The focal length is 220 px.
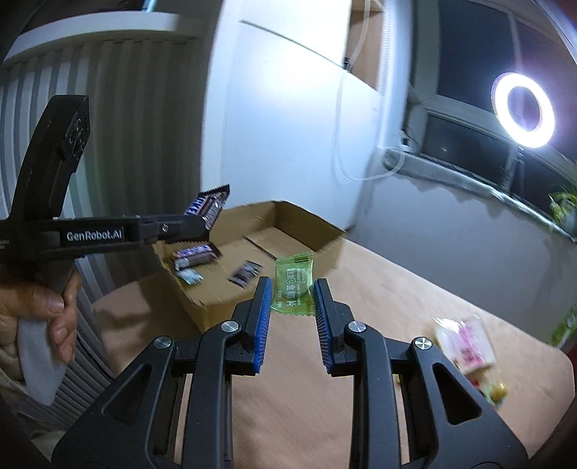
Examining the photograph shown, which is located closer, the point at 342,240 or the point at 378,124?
the point at 342,240

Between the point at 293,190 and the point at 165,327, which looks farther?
the point at 293,190

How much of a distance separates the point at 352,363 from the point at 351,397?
0.164 meters

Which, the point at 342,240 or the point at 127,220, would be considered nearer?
the point at 127,220

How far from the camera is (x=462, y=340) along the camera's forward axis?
0.599 ft

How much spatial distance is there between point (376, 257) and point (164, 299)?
376mm

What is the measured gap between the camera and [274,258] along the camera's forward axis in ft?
1.204

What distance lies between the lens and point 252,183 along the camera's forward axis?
0.403m

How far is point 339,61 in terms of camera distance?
0.429 meters

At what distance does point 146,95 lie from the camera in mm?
282

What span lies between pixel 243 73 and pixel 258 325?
1.152ft

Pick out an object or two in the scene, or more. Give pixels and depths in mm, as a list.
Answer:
- cardboard box (288,231): 442 mm

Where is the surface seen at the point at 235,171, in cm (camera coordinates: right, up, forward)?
(-9.2, 9.7, 36.0)

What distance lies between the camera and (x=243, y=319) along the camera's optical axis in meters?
0.083

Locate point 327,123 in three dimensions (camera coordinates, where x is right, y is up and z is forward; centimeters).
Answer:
(9.2, 25.7, 49.7)

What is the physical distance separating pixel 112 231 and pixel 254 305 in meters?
0.081

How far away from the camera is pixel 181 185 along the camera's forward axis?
0.378 metres

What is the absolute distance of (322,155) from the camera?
53.8 cm
